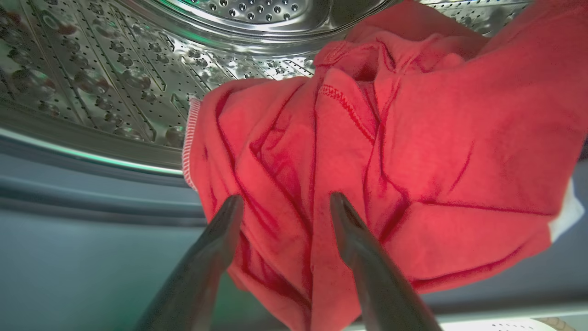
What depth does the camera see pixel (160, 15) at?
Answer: 29.2 cm
